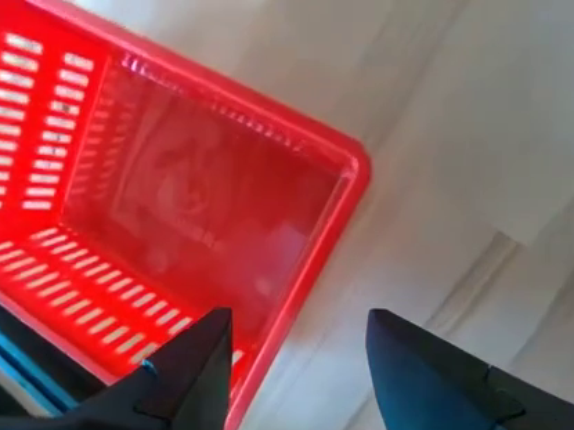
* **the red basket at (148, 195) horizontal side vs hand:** left
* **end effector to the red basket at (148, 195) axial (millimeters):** 109
